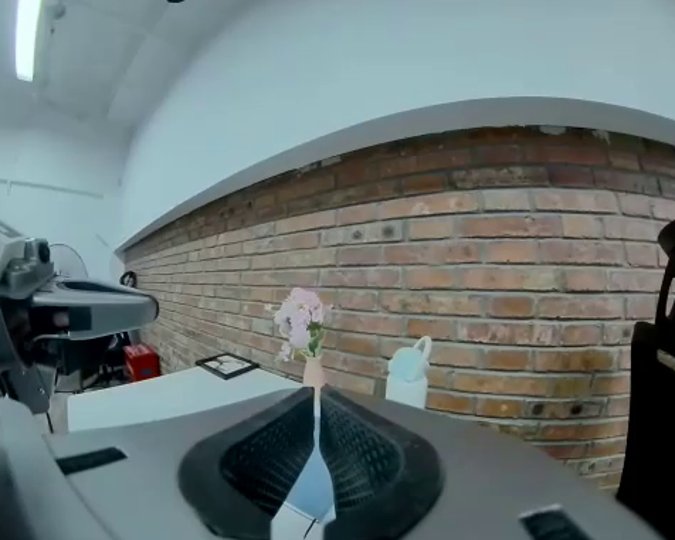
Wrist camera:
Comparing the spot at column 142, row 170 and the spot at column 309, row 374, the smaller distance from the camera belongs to the spot at column 309, row 374.
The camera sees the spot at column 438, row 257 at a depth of 48 cm.
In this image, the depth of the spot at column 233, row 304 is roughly 80 cm.
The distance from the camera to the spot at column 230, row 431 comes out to 6 cm.
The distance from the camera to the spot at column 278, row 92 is 54 cm.
